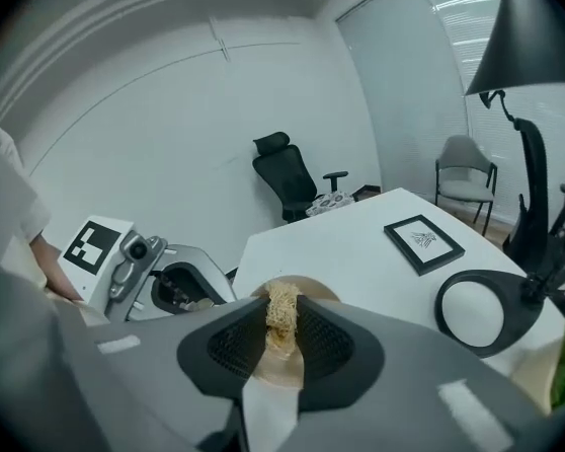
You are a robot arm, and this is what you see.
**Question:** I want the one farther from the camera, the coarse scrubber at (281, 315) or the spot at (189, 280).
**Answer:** the spot at (189, 280)

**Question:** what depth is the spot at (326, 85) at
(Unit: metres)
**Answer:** Somewhere near 1.24 m.

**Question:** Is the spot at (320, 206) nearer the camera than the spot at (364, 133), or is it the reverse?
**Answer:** Looks like the spot at (320, 206).

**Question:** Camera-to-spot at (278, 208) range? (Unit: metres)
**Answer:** Roughly 1.53 m.

